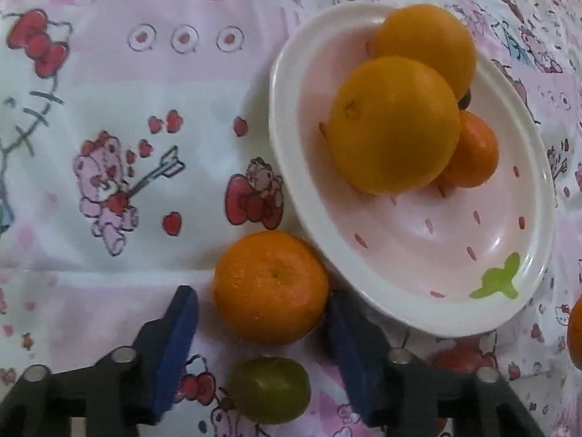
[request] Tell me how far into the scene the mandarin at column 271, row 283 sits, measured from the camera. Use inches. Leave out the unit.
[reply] 4.2
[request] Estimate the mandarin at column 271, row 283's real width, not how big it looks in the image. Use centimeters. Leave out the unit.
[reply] 4.2
